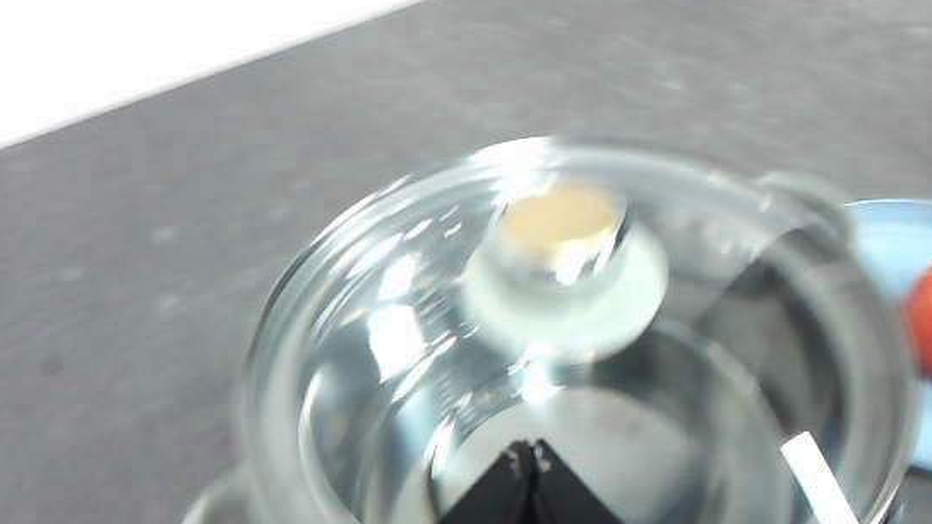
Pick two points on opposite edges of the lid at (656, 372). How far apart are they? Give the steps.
Actual size ≈ 24.1 cm
Edges: (263, 316), (908, 409)
Apparent size = √((908 - 263)² + (409 - 316)²) = 652 px
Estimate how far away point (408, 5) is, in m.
0.785
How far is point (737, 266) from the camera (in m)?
0.346
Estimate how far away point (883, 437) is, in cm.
26.3
